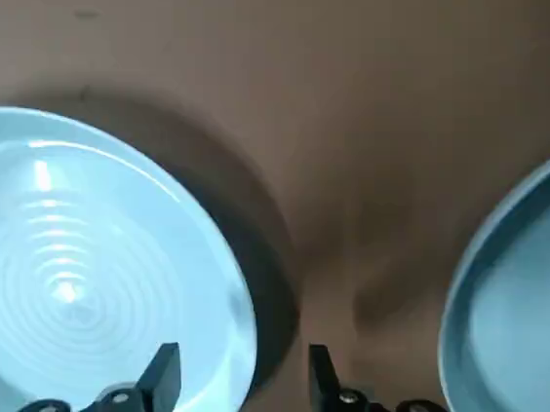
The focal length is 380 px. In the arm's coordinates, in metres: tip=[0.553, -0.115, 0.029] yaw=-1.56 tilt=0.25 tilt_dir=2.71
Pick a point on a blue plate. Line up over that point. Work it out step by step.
Blue plate: pixel (69, 284)
Where the gripper would land: (250, 338)
Gap right in the picture ≈ -0.090 m
Gap up in the picture ≈ 0.017 m
Picture right, in the arm's axes = (cos(yaw), sin(yaw)) = (cos(-1.56), sin(-1.56)) = (0.011, -1.000)
Picture up, in the arm's axes = (-sin(yaw), cos(yaw)) = (1.000, 0.011)
Move = gap right · picture right + gap up · picture up = -0.090 · (0.011, -1.000) + 0.017 · (1.000, 0.011) = (0.016, 0.090) m
New position = tip + move = (0.553, -0.115) + (0.016, 0.090) = (0.569, -0.025) m
Distance to move = √(0.016² + 0.090²) = 0.091 m
Lined up before the move (within 0.02 m)? 0.091 ≥ 0.02, so no
